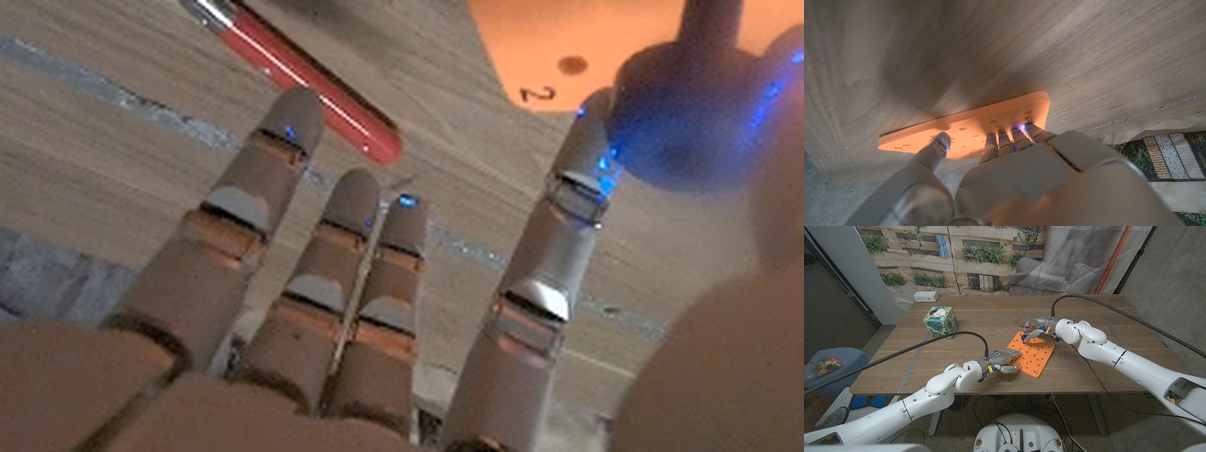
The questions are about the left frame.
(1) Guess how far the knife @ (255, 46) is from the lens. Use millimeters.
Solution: About 221 millimeters.
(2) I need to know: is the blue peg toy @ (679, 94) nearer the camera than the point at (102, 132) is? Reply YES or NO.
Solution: YES.
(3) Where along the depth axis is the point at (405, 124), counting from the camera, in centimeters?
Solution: About 27 centimeters.
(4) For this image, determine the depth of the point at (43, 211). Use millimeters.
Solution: About 428 millimeters.
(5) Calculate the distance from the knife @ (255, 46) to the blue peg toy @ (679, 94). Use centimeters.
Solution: About 15 centimeters.
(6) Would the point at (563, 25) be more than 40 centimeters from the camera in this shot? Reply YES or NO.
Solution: NO.
